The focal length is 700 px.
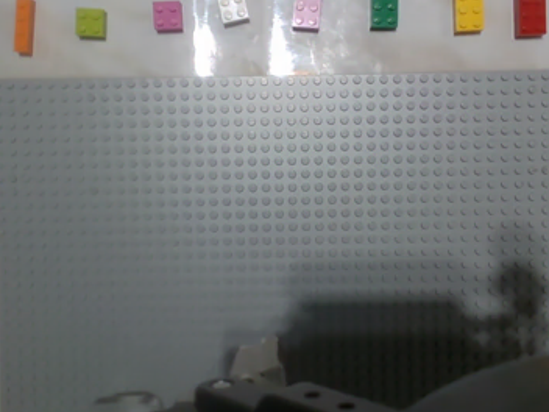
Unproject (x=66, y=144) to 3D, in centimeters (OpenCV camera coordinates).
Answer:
(-12.4, -3.7, 42.5)

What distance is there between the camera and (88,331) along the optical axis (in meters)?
0.43

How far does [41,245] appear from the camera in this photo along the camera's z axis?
1.400 feet

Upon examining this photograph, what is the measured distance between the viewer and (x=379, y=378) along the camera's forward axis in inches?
16.66

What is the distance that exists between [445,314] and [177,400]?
0.17m

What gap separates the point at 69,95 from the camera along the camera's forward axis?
0.42m

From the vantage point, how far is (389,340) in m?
0.42

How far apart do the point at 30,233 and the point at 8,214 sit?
0.68 inches

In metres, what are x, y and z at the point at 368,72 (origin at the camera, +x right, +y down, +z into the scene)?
(0.057, -0.080, 0.421)

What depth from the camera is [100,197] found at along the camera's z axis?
42.5 centimetres

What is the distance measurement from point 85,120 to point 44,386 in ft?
0.53

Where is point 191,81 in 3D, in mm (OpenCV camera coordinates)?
(-50, -74, 421)

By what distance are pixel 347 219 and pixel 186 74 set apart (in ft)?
0.43

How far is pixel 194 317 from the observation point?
0.43 m

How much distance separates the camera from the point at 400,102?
1.374 feet

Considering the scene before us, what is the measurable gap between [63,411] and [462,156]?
0.28 meters

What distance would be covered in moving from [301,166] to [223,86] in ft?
0.22

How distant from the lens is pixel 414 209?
421 millimetres
